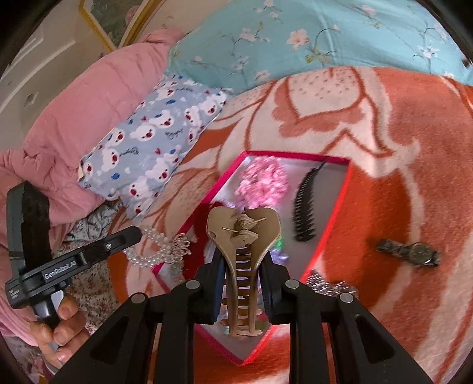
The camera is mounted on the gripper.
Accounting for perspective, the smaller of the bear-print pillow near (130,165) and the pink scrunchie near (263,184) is the pink scrunchie.
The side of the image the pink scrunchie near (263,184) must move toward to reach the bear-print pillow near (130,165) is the left.
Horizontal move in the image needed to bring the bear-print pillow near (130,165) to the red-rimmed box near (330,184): right.
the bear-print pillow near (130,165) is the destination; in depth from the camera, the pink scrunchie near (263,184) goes farther
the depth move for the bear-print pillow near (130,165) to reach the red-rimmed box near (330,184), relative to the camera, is closer
